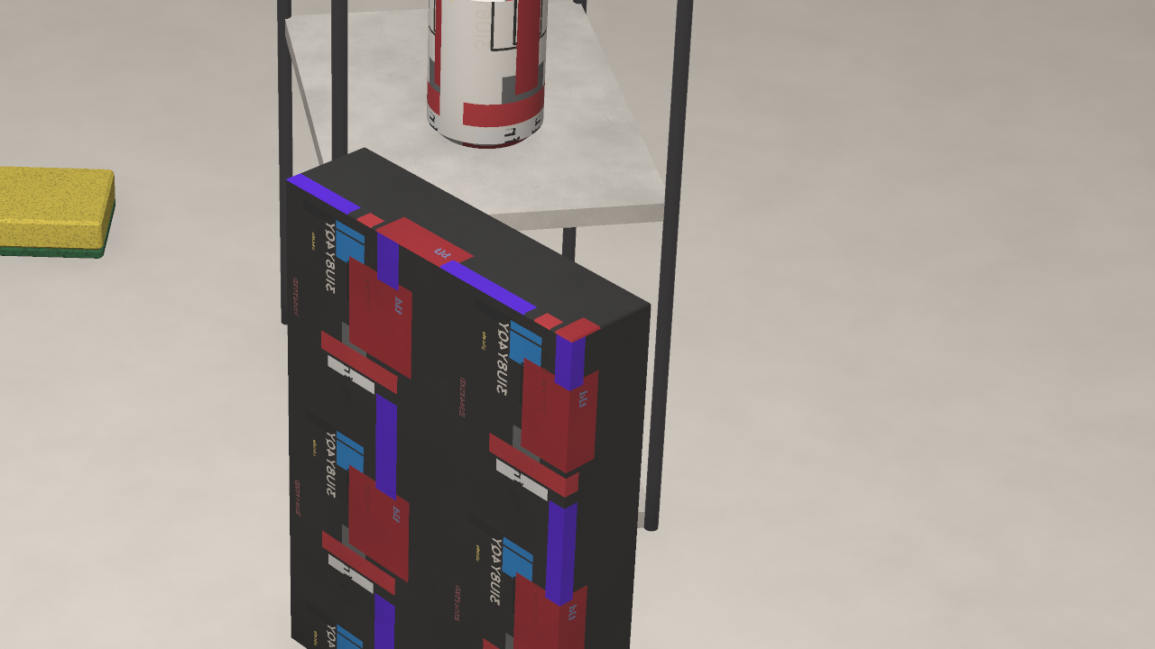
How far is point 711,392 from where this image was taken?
1823 millimetres

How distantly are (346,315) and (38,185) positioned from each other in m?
0.55

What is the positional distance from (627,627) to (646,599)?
0.18 m

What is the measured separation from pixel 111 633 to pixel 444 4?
0.38m

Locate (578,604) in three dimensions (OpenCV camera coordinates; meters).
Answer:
(0.001, 0.132, 1.427)

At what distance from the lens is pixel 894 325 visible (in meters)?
1.90

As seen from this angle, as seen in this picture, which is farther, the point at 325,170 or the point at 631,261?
the point at 631,261

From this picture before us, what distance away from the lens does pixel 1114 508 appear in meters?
1.74

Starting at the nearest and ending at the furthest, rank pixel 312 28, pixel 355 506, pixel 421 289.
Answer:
pixel 421 289, pixel 355 506, pixel 312 28

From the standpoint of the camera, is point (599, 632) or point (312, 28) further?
point (312, 28)

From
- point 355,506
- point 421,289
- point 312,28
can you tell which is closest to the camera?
point 421,289

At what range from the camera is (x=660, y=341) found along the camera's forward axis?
163.2cm

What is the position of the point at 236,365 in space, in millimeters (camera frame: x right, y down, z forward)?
(-205, 25, 1827)

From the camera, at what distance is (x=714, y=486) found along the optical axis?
1738 mm

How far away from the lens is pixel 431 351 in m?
1.42

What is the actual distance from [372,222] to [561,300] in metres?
0.11

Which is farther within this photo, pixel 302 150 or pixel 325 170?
pixel 302 150

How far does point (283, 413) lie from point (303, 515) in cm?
24.1

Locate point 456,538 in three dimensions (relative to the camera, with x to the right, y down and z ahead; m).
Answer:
(-0.058, 0.103, 1.458)

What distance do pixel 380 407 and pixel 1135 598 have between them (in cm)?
46.0

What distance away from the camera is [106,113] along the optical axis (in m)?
2.10

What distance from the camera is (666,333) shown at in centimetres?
163.0

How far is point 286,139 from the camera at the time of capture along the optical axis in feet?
5.91
